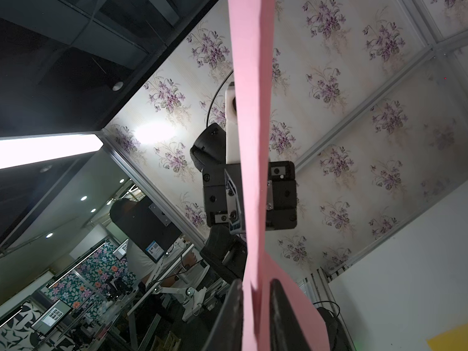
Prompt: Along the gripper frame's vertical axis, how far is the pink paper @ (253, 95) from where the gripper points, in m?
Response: 0.079 meters up.

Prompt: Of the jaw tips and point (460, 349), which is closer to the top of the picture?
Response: The jaw tips.

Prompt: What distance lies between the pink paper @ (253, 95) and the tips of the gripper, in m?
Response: Approx. 0.079 meters.

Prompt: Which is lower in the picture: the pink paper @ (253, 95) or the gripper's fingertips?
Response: The gripper's fingertips.

